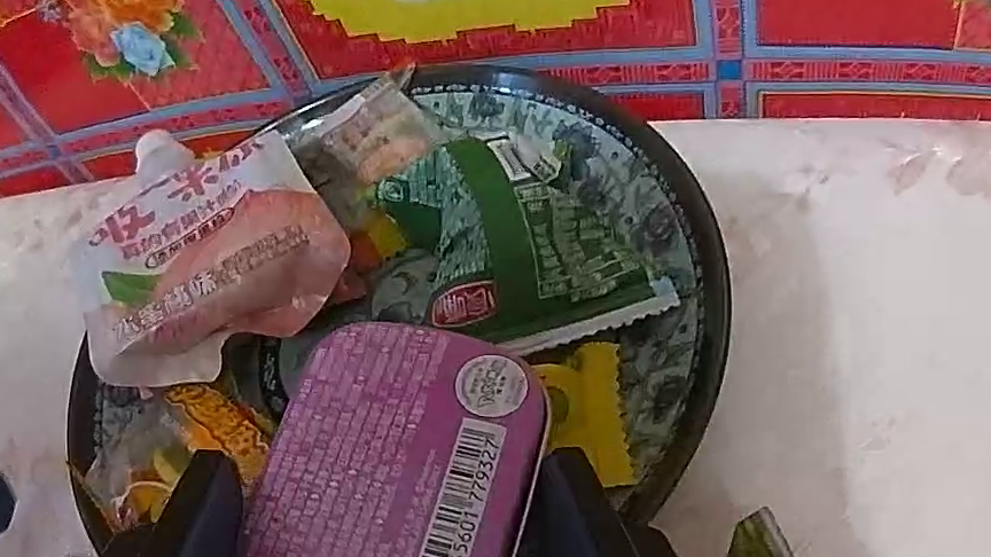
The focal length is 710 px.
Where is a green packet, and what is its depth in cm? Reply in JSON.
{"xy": [535, 271], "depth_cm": 14.2}
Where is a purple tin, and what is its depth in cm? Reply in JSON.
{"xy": [393, 493], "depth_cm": 11.2}
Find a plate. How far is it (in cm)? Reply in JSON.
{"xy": [617, 162], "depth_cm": 17.6}
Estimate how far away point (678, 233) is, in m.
0.15
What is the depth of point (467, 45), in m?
0.21
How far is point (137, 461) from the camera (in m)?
0.15
